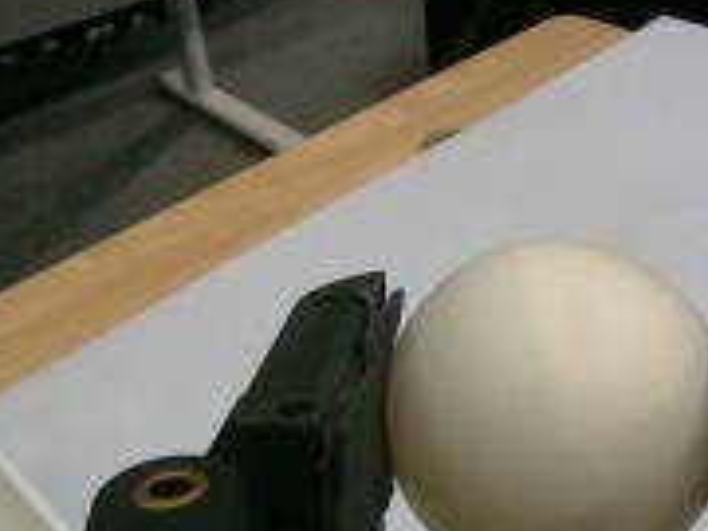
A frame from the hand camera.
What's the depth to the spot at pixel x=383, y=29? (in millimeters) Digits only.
2343
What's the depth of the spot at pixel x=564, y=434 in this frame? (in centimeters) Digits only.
8.2
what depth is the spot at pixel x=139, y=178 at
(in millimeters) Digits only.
1818
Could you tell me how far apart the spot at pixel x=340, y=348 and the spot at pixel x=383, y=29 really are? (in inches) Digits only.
92.4
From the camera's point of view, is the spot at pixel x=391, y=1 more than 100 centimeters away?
Yes.
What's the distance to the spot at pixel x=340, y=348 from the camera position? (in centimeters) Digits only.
8.8
